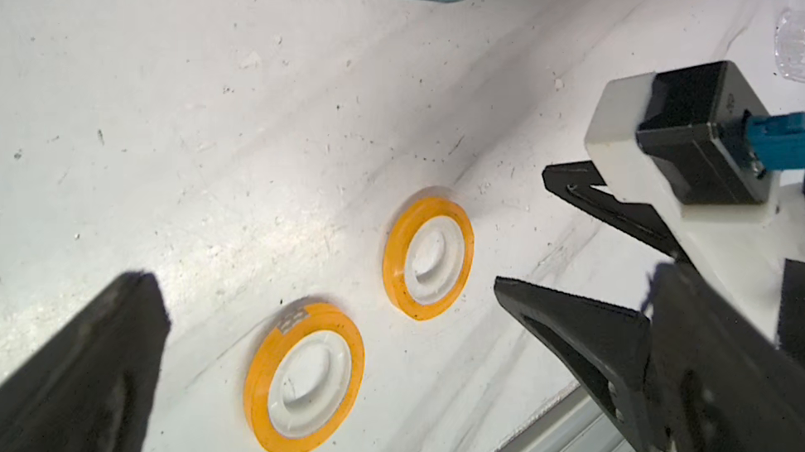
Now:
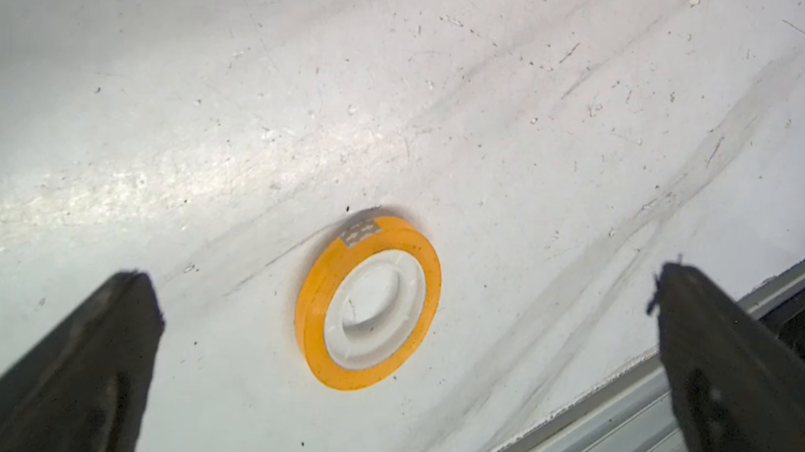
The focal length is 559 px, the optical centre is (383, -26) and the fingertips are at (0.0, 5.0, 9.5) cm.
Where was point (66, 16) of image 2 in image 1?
[53, 184]
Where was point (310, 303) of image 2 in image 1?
[255, 385]
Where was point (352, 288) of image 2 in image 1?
[289, 368]
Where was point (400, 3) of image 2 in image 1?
[310, 130]
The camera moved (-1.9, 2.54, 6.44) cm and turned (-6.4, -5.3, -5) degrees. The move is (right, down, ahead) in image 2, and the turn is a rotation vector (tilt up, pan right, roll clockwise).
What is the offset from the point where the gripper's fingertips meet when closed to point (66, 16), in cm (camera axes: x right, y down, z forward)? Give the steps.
Same point in image 1: (53, 184)
Lens distortion: small, but non-square pixels can throw off triangulation
Estimated depth: about 13.7 cm
Right of the camera = (x - centre x) * depth / focal length = (66 - 383) * 13.7 / 559 = -7.8 cm
Down from the camera = (y - centre y) * depth / focal length = (16 - (-26)) * 13.7 / 559 = 1.0 cm
From the fingertips = (right, down, depth) - fingertips = (-7.8, 1.0, 13.7) - (0.0, 5.0, 9.5) = (-7.8, -4.0, 4.2) cm
Between the fingers? no
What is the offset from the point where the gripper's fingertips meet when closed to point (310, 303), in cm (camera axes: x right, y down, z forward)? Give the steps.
Same point in image 1: (255, 385)
Lens distortion: small
With the camera's turn undone = (255, 385) rotated by (6.4, 5.3, 5) degrees = (286, 280)
Parallax in x = 286 - 310 = -24 px
Pixels from centre = 286 - 383 = -97 px
Depth = (focal length * move right - pixels from centre * move ahead) / parallax = (559 * (-1.9) - (-97) * 6.44) / (-24) = (-1062.1 - (-624.68)) / (-24) = -437.42 / (-24) = 18.2 cm
Right of the camera: about -2.4 cm
Down from the camera: about 10.1 cm
From the fingertips = (right, down, depth) - fingertips = (-2.4, 10.1, 18.2) - (0.0, 5.0, 9.5) = (-2.4, 5.1, 8.7) cm
Between the fingers? no
